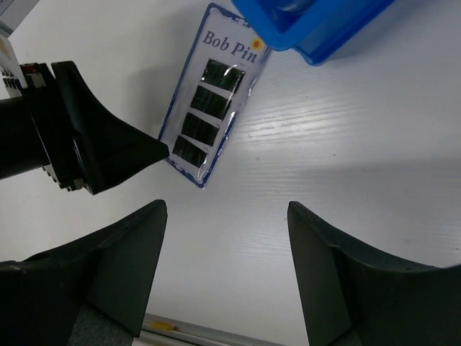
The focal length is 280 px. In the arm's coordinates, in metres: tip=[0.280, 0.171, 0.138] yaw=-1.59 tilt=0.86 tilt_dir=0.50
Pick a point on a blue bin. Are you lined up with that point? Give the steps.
Blue bin: at (311, 27)
Going straight down, the gripper lands at: (299, 173)
Gap right in the image ≈ 0.029 m
Gap up in the image ≈ 0.097 m
Image right, in the arm's axes = (cos(yaw), sin(yaw)) = (cos(-1.59), sin(-1.59)) = (-0.019, -1.000)
Image up, in the arm's axes = (-sin(yaw), cos(yaw)) = (1.000, -0.019)
Move = gap right × image right + gap up × image up = 0.029 × (-0.019, -1.000) + 0.097 × (1.000, -0.019) = (0.096, -0.031) m
Goal = tip + move = (0.280, 0.171) + (0.096, -0.031) = (0.376, 0.140) m
Distance to move = √(0.096² + (-0.031)²) = 0.101 m
Lined up (within 0.02 m)? 0.101 ≥ 0.02, so no
